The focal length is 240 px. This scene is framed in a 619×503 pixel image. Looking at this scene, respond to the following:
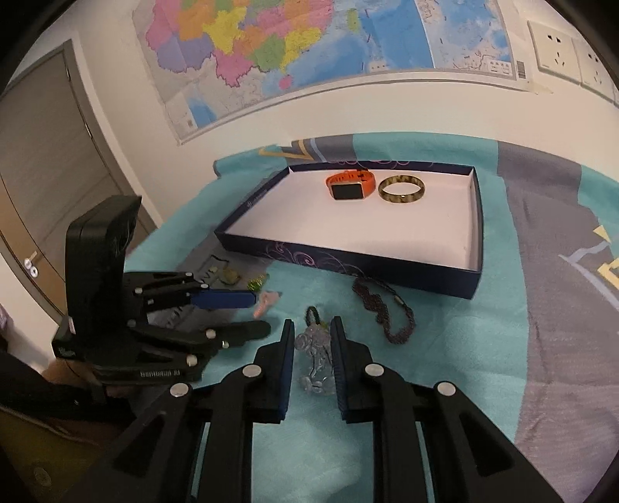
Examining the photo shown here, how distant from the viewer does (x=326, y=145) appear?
0.41 m

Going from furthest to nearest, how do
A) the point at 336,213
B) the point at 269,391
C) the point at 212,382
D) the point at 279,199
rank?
the point at 279,199 → the point at 336,213 → the point at 212,382 → the point at 269,391

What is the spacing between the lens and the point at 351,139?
381 mm

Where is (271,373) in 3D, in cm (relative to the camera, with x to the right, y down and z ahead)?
(-1.5, 3.9, 8.1)

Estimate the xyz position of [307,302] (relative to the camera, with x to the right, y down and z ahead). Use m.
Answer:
(-0.003, 0.030, 0.206)

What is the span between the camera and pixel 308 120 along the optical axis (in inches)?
16.09

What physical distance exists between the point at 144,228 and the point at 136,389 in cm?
138.6

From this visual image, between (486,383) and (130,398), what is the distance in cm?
32.3

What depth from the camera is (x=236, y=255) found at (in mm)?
291

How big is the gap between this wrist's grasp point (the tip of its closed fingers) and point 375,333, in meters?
0.06

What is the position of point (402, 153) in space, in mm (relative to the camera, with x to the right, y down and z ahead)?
(155, -193, 344)

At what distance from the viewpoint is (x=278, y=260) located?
10.13 inches

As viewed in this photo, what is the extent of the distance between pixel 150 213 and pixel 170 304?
4.644 feet

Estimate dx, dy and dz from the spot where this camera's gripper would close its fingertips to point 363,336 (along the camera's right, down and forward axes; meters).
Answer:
(0.038, 0.014, 0.038)

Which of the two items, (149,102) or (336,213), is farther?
(149,102)

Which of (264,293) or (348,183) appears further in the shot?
(348,183)

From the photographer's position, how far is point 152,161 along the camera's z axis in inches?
33.02

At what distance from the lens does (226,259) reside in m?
0.29

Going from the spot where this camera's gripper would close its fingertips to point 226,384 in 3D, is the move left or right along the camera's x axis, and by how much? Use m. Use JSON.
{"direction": "left", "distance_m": 0.030}

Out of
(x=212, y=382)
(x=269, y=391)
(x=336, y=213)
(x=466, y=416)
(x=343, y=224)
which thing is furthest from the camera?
(x=336, y=213)

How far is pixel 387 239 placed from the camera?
0.23m

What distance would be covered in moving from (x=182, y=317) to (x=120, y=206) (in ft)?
0.54

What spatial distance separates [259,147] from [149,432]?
0.59 m

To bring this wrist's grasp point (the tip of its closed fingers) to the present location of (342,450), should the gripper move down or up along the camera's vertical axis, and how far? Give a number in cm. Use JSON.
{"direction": "down", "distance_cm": 7.5}

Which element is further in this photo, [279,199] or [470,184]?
[279,199]

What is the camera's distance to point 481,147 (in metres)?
0.26

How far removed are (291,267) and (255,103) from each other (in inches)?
16.60
